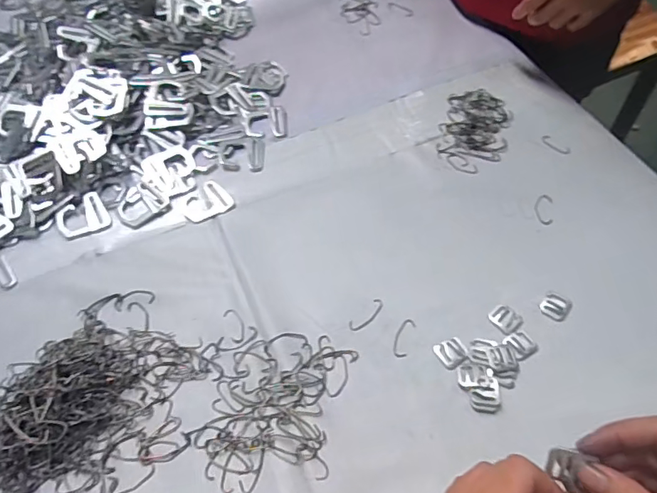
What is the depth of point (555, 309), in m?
0.450
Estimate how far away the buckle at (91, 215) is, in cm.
52.5
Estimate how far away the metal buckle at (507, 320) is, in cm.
44.5
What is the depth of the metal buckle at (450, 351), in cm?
43.2
